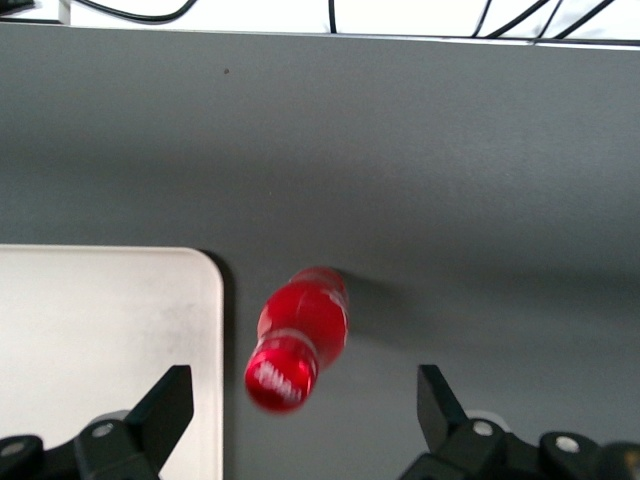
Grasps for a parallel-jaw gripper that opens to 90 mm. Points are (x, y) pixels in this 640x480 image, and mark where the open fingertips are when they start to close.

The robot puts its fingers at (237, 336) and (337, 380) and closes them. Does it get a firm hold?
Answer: Yes

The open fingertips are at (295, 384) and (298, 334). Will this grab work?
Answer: No

